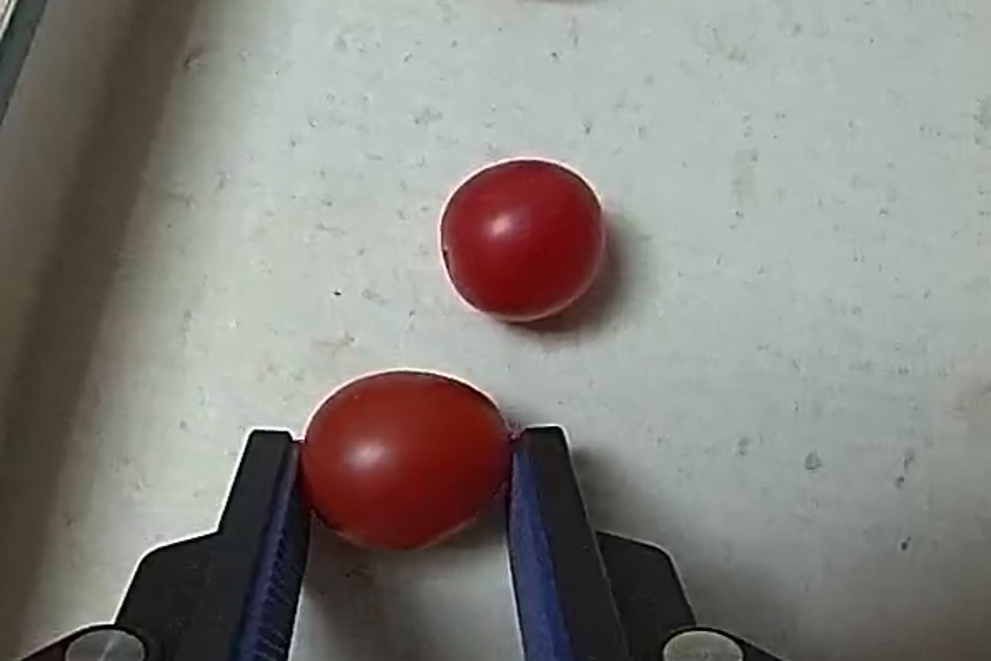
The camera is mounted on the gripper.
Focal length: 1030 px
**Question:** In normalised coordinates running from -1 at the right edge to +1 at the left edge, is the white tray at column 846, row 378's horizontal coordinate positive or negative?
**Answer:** negative

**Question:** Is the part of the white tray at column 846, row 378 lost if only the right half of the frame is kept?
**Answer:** no

